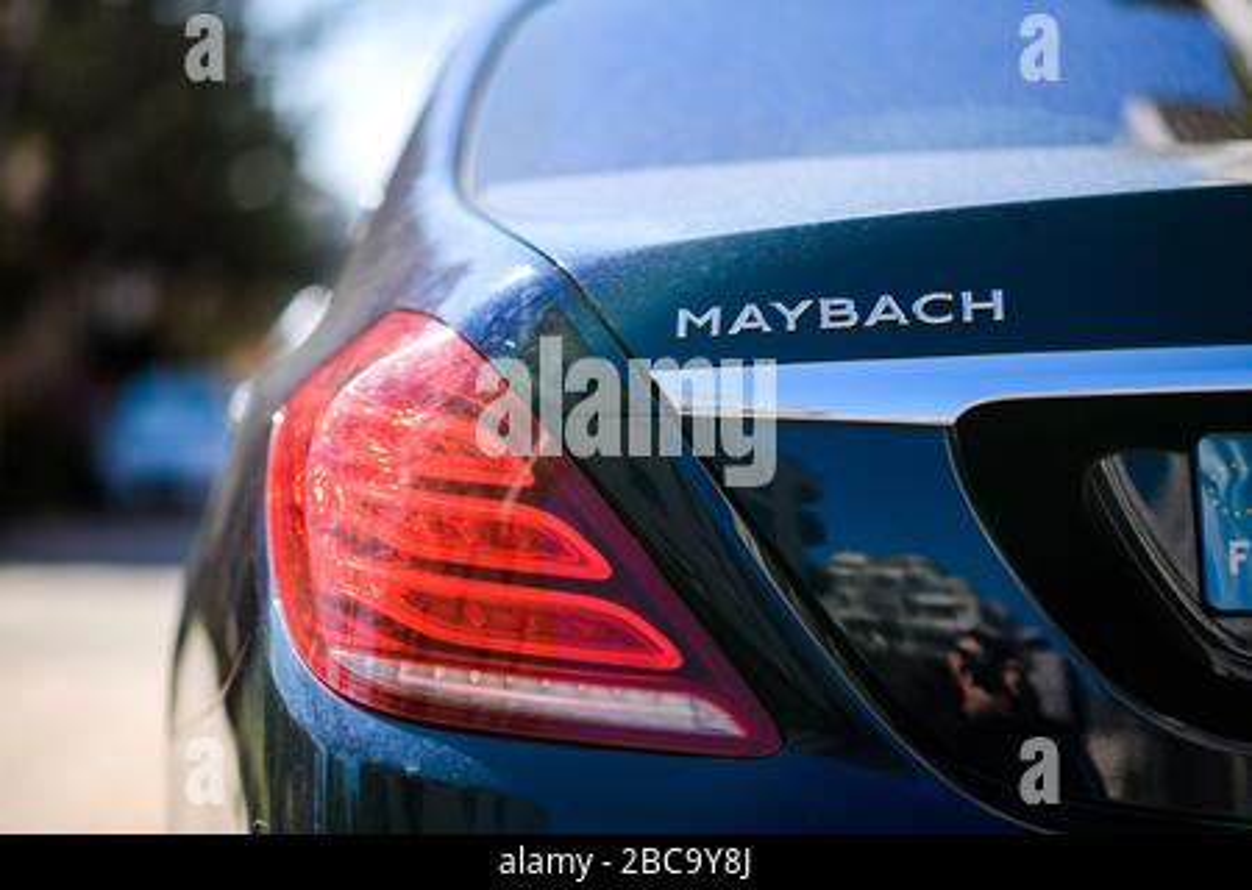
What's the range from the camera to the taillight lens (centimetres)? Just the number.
130
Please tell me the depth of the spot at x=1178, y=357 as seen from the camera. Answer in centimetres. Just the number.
125
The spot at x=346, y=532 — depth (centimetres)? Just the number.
133
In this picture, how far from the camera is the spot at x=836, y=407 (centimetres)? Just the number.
128
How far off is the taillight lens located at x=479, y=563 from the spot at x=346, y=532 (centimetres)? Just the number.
10
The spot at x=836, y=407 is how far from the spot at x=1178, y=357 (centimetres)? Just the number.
21
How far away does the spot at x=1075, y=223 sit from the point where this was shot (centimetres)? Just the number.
132
